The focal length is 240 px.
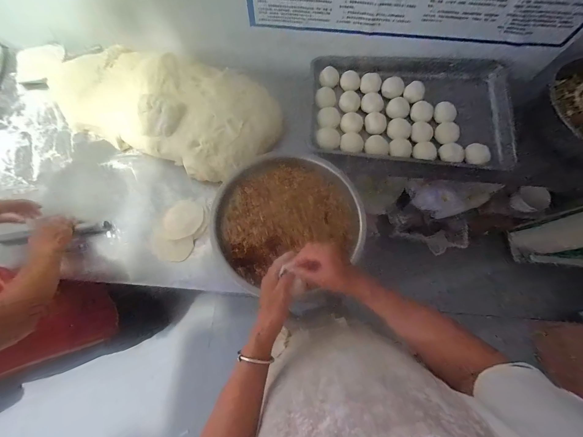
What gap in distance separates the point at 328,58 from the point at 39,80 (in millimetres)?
950

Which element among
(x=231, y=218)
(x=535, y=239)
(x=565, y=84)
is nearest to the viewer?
(x=231, y=218)

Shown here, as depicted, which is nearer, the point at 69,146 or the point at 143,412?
the point at 69,146

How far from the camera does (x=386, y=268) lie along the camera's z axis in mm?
1190

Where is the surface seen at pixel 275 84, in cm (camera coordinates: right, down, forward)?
(-5.7, -47.3, 86.6)

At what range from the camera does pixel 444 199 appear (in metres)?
0.978

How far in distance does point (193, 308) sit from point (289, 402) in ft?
3.619

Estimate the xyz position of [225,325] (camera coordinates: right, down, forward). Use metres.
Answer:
(-0.349, 0.564, 1.292)

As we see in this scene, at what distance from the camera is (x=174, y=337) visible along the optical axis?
1.272 meters

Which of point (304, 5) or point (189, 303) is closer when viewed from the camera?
point (304, 5)

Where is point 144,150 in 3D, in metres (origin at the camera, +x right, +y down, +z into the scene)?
(-0.463, -0.213, 0.769)

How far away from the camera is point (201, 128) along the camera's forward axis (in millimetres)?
698

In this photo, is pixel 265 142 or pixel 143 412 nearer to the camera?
pixel 265 142

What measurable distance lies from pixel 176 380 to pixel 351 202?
1.354 m

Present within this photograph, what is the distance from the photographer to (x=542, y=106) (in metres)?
0.818

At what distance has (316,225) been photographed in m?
0.662

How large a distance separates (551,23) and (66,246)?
1.474 metres

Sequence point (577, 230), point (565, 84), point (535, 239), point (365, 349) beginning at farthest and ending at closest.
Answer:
point (535, 239) → point (577, 230) → point (565, 84) → point (365, 349)

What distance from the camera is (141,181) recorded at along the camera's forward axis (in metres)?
0.761

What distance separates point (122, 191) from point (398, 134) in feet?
2.868

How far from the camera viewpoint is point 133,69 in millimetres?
750

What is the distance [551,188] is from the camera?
3.106 feet

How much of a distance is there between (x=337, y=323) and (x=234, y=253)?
0.297 m
